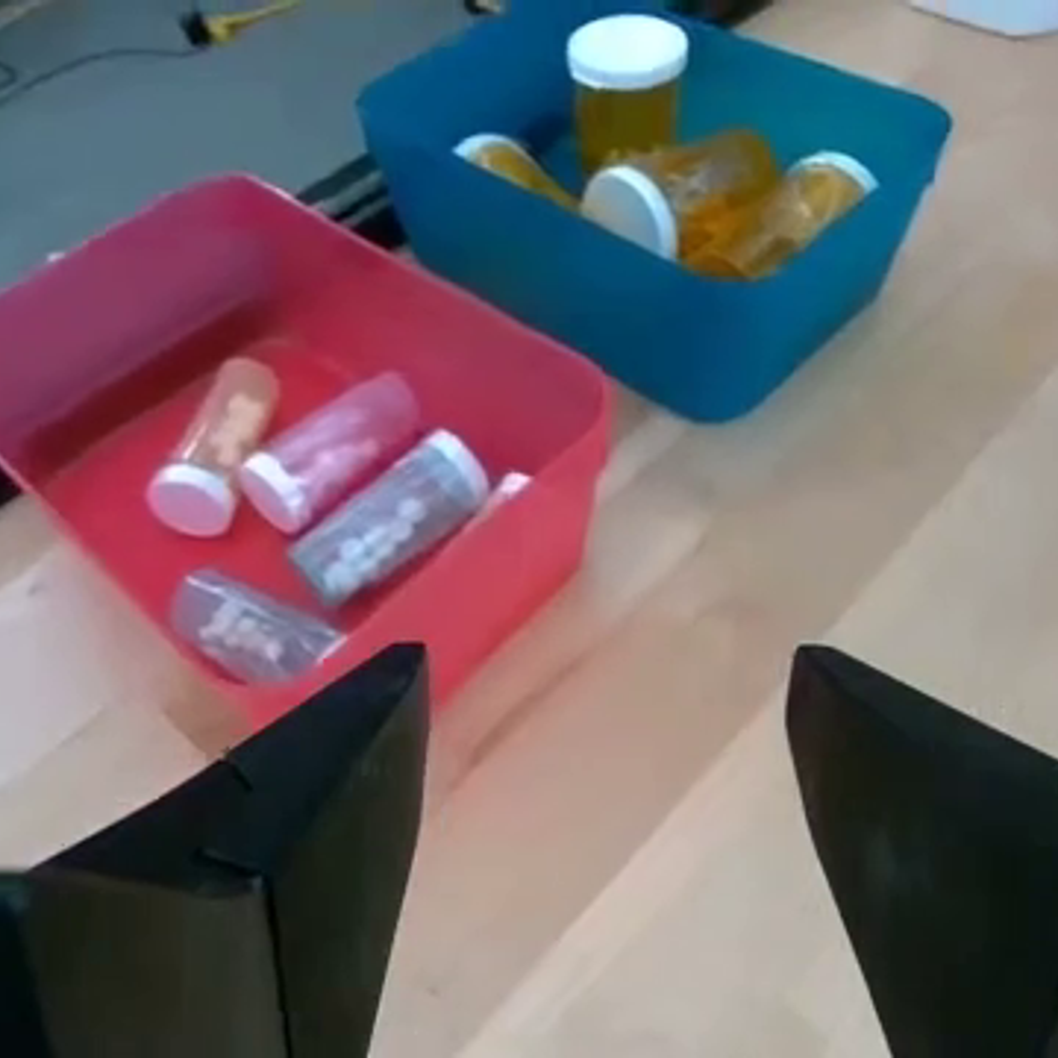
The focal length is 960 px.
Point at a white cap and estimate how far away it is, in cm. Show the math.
Position in the image: (624, 48)
Edge pixels: (568, 52), (686, 52)
Apparent size = 686 - 568 = 118 px
Real size ≈ 4.5 cm
Distance from the camera = focal length × real size / apparent size = 960 × 4.5 / 118 = 36.6 cm
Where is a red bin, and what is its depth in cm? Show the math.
Position in the image: (63, 368)
Edge pixels: (121, 582), (430, 276)
Apparent size = √((430 - 121)² + (582 - 276)²) = 435 px
Real size ≈ 14.0 cm
Distance from the camera = focal length × real size / apparent size = 960 × 14.0 / 435 = 30.9 cm
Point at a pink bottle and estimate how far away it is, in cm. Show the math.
Position in the image: (318, 456)
Edge pixels: (255, 509), (407, 389)
Apparent size = √((407 - 255)² + (509 - 389)²) = 194 px
Real size ≈ 6.5 cm
Distance from the camera = focal length × real size / apparent size = 960 × 6.5 / 194 = 32.2 cm
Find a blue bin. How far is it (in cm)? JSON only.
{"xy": [697, 339], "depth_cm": 30.1}
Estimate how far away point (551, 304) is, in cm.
34.3
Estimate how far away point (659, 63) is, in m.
0.36
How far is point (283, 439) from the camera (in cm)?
30.6
